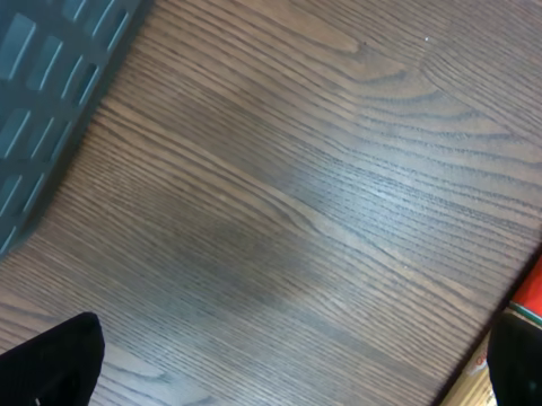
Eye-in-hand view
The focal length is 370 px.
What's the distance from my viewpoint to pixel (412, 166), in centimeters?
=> 26.8 cm
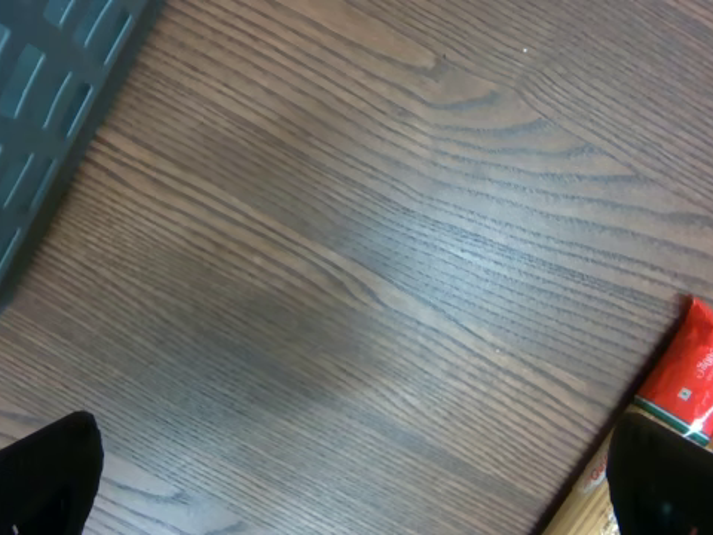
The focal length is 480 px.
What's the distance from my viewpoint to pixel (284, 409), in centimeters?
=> 27.5 cm
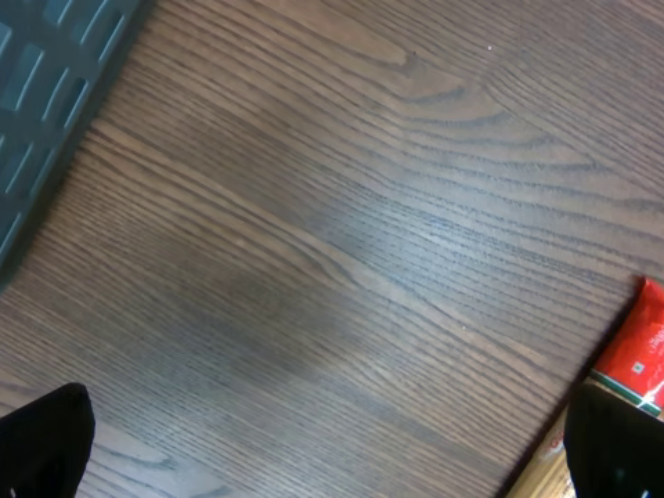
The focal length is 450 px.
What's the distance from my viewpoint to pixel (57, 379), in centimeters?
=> 26.8 cm
